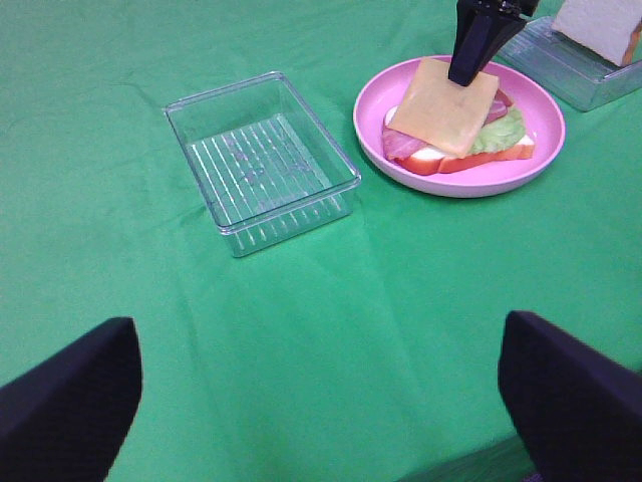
Query: Report x, y, z in centimeters for the sandwich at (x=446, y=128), relative to the camera, with axes x right, y down, z forward.
Result: 12.7, -9.0, 49.4
